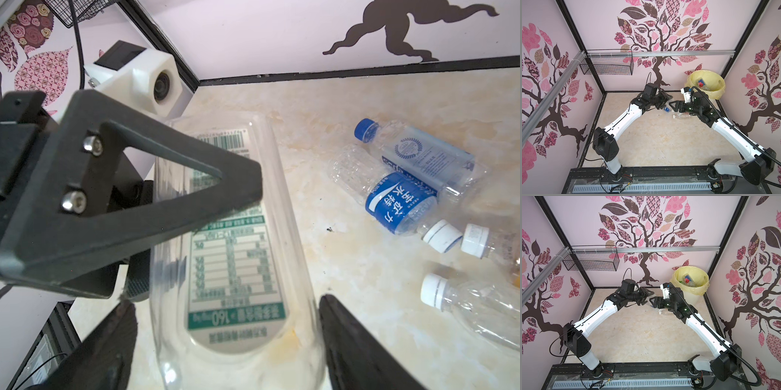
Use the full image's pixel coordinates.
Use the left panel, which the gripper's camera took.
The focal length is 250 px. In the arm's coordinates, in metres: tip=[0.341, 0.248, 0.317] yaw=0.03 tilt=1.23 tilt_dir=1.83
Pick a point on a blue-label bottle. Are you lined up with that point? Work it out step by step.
Blue-label bottle: at (398, 203)
Where the gripper would land if lowered vertically: (223, 309)
Error right in the image: about 0.096 m
Error up in the image: about 0.134 m
Image right, in the arm's axes = (cos(yaw), sin(yaw)) = (cos(0.03), sin(0.03)) = (1.000, 0.030)
Image up, in the arm's axes = (-sin(yaw), cos(yaw)) = (-0.030, 1.000)
Move = error right * image right + error up * image up = 0.096 * (1.000, 0.030) + 0.134 * (-0.030, 1.000) = (0.092, 0.137) m
Target = tip + move = (0.341, 0.248) + (0.092, 0.137) = (0.433, 0.385) m
Length of the move = sqrt(0.092^2 + 0.137^2) = 0.165 m
Lined up (within 0.02 m)? 0.165 >= 0.02, so no
